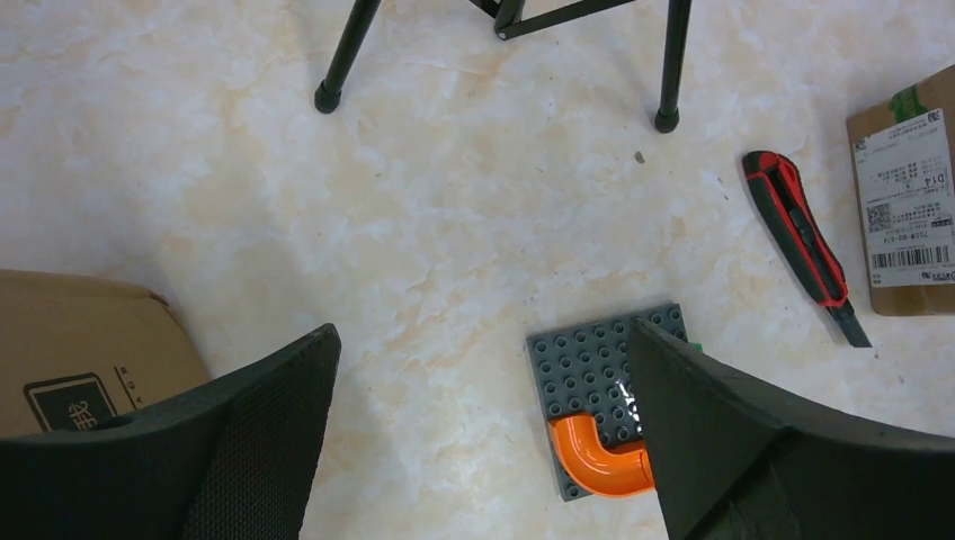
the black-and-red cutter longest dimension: 6 in.
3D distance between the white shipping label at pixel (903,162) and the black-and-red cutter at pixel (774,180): 4 in.
